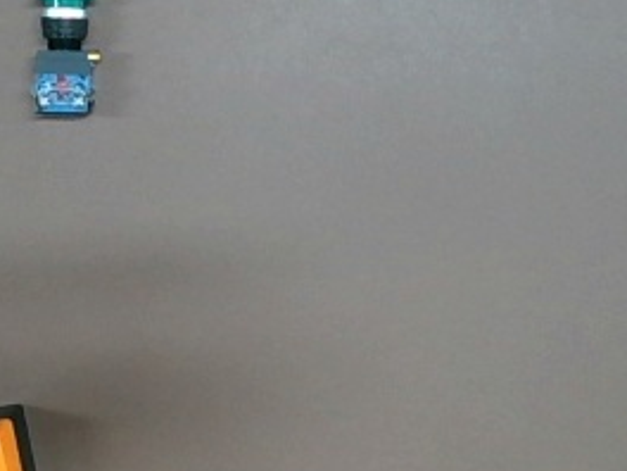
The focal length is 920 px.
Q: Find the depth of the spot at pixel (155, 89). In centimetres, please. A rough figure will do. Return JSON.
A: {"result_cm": 59}
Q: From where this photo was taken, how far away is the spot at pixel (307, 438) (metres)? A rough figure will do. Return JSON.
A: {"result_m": 0.63}
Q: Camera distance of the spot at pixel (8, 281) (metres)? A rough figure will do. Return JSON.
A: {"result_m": 0.60}
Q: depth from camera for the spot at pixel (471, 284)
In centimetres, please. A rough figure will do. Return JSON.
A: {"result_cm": 62}
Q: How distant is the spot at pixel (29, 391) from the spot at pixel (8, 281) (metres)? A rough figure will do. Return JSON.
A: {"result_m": 0.08}
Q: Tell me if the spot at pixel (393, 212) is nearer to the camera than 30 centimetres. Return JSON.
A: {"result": false}
